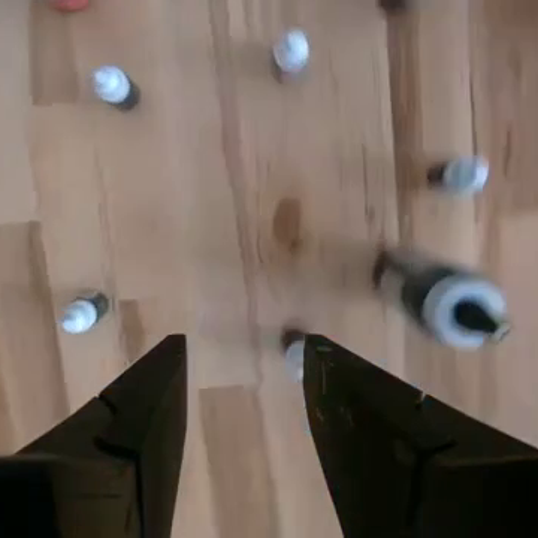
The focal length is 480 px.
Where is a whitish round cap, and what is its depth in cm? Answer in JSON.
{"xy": [459, 290], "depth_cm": 20.0}
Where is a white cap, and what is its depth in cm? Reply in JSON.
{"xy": [290, 51], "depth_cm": 24.0}
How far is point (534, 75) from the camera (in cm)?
26.7
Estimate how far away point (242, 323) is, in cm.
30.6
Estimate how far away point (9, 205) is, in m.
0.307
